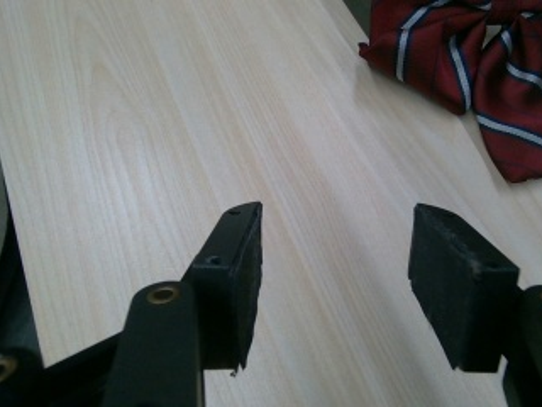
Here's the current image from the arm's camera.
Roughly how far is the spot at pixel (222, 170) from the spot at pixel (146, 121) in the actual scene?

It comes to 5.7 centimetres.

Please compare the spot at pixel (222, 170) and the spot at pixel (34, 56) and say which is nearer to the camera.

It's the spot at pixel (222, 170).

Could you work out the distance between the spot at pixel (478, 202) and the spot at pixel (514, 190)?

The distance is about 2.1 centimetres.

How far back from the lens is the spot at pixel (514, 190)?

About 18.3 centimetres from the camera.

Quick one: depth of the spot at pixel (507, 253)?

Roughly 17.4 centimetres.

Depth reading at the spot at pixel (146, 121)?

It's roughly 22.1 centimetres from the lens.

